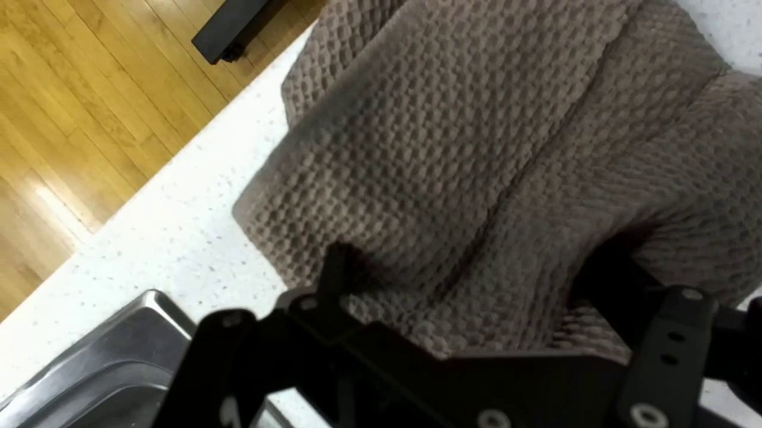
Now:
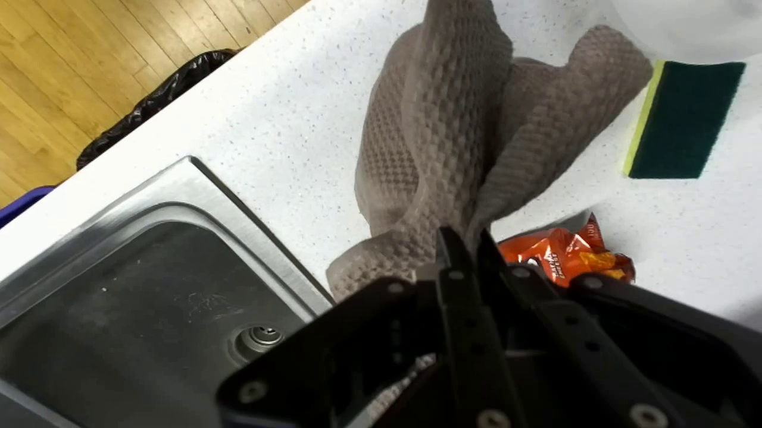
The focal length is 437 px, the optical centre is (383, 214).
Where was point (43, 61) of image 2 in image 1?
[156, 166]
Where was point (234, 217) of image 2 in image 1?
hidden
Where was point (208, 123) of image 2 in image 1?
[174, 242]
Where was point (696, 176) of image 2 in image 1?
out of view
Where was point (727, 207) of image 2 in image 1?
out of view
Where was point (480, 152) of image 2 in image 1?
moved
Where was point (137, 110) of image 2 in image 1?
hidden
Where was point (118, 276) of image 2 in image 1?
out of view
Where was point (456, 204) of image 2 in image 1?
moved
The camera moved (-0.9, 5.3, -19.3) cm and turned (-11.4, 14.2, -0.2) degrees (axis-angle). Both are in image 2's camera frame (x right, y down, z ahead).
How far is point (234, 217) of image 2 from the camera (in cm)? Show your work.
Match in image 1: hidden, so can't triangulate
Estimated depth ≈ 43.2 cm
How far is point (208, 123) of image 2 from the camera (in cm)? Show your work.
Match in image 1: (174, 242)
Lens distortion: small
Corrected for the turn = (174, 242) rotated by (11.4, -14.2, 0.2) degrees = (17, 150)
Shift in x = 17 − 208 = -191 px
Pixels from centre = 17 − 383 = -366 px
Depth = (focal length × move right − pixels from centre × move ahead) / shift = (437 × (-0.9) − (-366) × (-19.3)) / (-191) = (-393.3 − 7063.8) / (-191) = -7457.1 / (-191) = 39.0 cm
